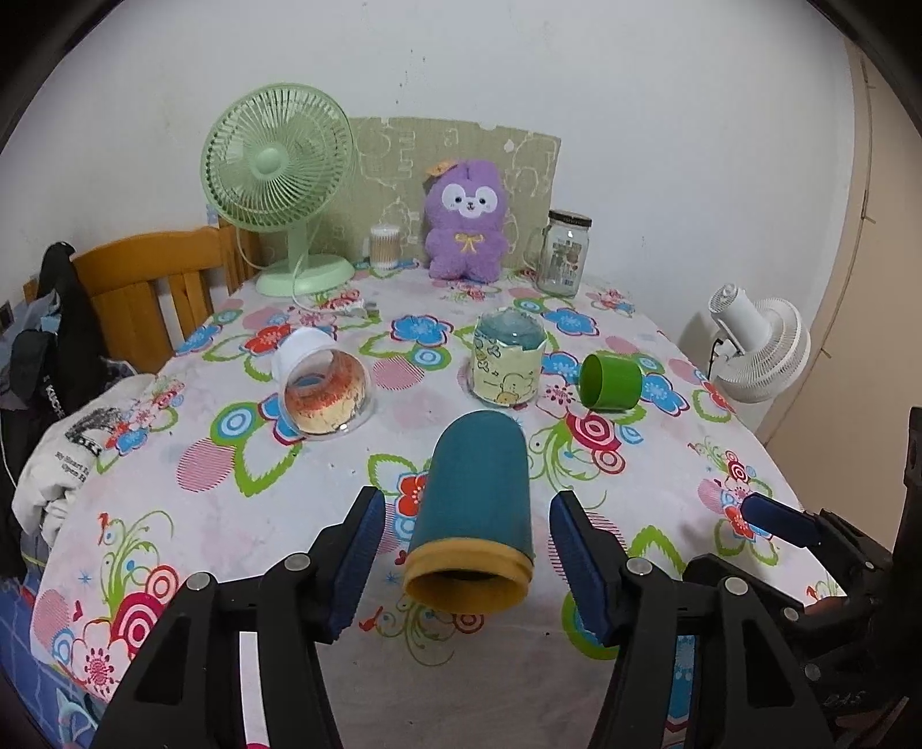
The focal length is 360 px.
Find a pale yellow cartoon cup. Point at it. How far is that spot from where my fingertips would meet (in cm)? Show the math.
Where the fingertips would meet: pixel (463, 493), depth ≈ 13.1 cm
Pale yellow cartoon cup: pixel (507, 359), depth ≈ 28.5 cm
Ahead = object depth − fingertip depth = 28.5 − 13.1 = 15.4 cm
Right of the fingertips ≈ 3.6 cm
Down from the fingertips ≈ -6.9 cm
Straight-line distance = √(ahead² + right² + down²) = √(15.4² + 3.6² + (-6.9)²) = 17.3 cm
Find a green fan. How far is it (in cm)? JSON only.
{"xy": [276, 172], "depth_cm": 33.5}
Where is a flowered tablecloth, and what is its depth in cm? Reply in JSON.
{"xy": [323, 478], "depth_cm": 23.7}
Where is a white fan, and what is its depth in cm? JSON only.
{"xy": [755, 345], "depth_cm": 59.9}
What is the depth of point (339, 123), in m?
0.333
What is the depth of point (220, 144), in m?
0.288
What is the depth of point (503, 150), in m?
0.529
